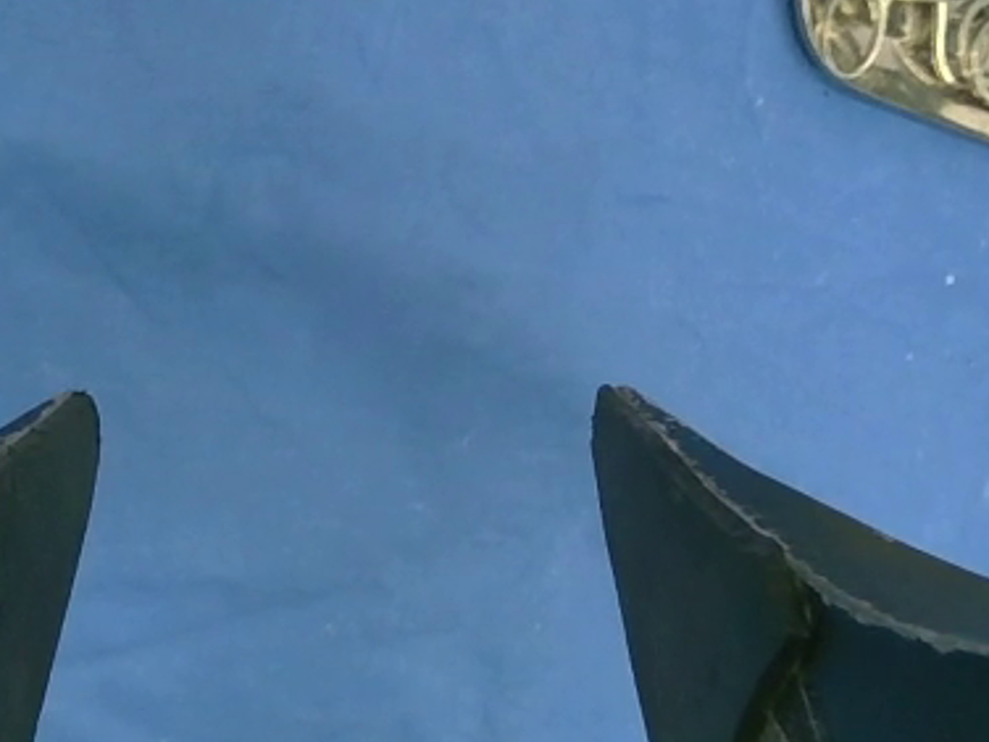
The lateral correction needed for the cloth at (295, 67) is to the left.
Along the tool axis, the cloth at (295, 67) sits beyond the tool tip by 126 mm.
